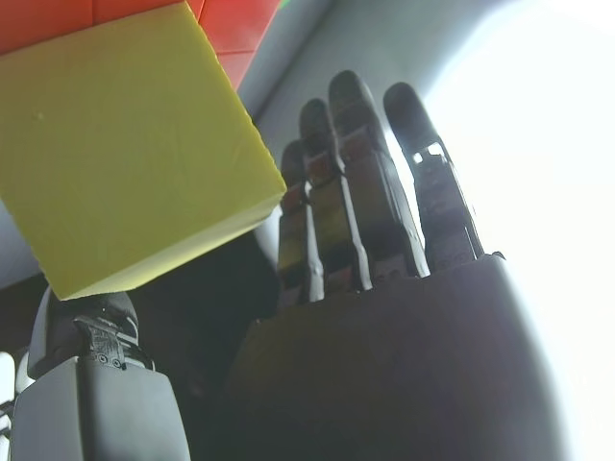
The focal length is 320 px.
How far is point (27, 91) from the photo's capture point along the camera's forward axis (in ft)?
0.260

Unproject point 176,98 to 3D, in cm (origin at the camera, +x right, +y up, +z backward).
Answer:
(-4.1, 4.0, -8.5)

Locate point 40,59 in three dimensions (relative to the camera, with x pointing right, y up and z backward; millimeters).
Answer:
(-76, 49, -81)

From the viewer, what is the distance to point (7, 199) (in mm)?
76

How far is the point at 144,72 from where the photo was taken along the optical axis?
0.085 m

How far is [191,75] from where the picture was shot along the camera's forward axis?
0.087 meters

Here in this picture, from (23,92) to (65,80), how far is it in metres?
0.011

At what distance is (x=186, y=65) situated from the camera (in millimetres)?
87

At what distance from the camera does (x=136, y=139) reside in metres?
0.083

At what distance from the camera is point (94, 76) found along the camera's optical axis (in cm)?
8.3

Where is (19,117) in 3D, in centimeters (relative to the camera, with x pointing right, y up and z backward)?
(-7.9, 3.3, -7.8)

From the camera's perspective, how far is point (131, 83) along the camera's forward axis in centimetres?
8.4

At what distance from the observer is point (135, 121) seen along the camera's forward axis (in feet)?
0.273
